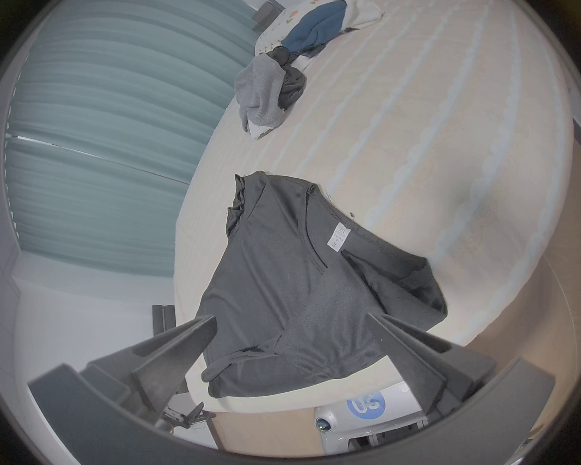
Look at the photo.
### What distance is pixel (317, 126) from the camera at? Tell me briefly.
Pixel (317, 126) appears at a camera distance of 26.3 cm.

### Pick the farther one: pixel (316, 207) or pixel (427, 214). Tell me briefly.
Between pixel (316, 207) and pixel (427, 214), the object deeper in the scene is pixel (316, 207).

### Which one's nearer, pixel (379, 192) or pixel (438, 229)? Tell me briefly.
From the camera's viewpoint, the closer of pixel (379, 192) and pixel (438, 229) is pixel (438, 229).

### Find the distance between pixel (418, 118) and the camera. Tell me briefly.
Relative to the camera, pixel (418, 118) sits at a depth of 14.3 cm.

